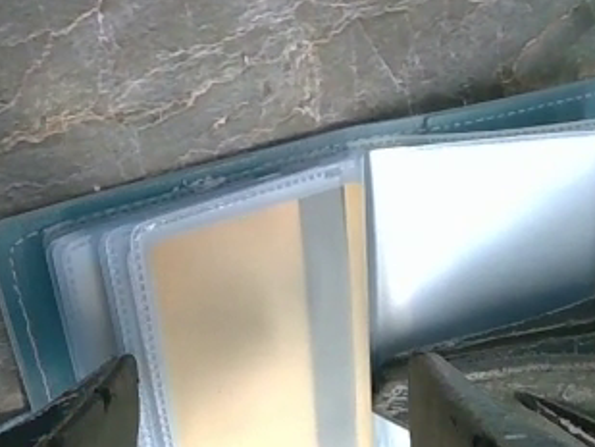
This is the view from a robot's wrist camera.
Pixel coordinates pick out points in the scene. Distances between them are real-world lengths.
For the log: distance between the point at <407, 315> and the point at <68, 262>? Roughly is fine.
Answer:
4 in.
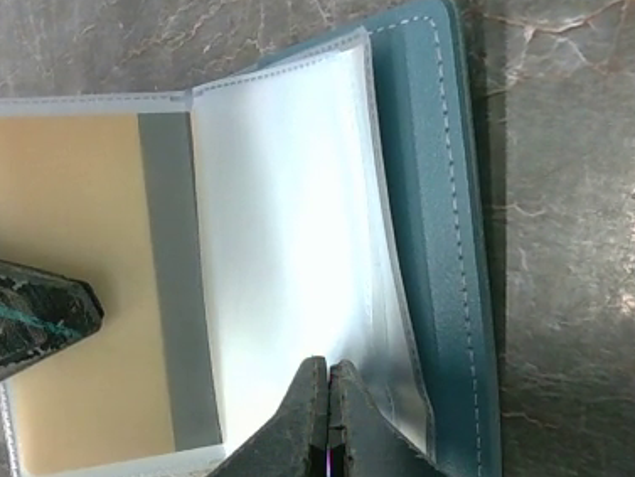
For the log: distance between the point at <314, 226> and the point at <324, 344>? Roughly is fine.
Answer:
1 in.
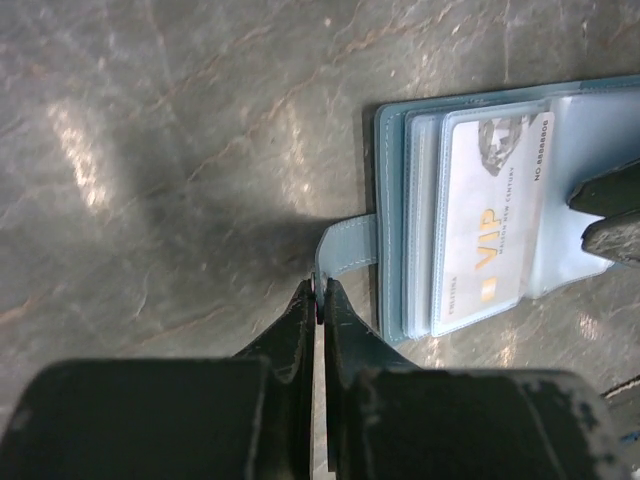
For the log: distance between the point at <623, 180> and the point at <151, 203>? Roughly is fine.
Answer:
8 in.
